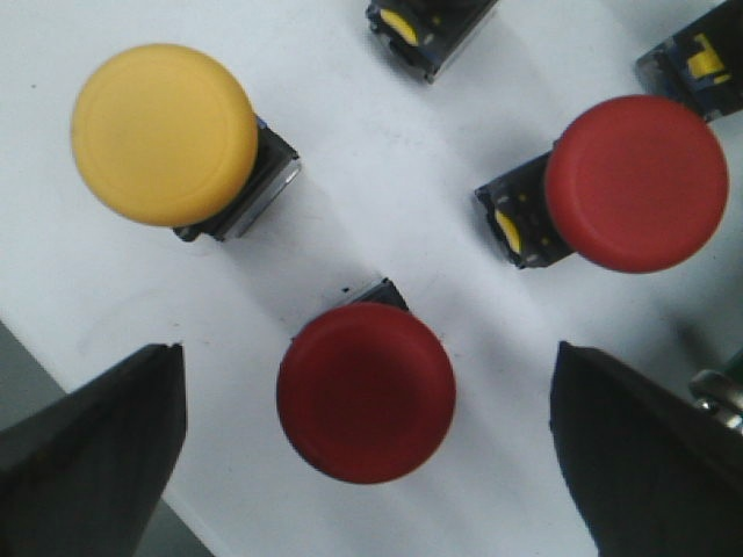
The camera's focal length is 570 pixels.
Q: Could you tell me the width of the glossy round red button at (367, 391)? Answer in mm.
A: 38 millimetres
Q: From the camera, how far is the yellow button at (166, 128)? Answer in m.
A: 0.118 metres
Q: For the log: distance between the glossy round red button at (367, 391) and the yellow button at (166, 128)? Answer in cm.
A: 6.9 centimetres
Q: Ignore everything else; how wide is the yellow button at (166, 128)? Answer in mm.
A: 37 millimetres
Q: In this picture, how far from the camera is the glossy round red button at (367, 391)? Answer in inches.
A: 4.7 inches
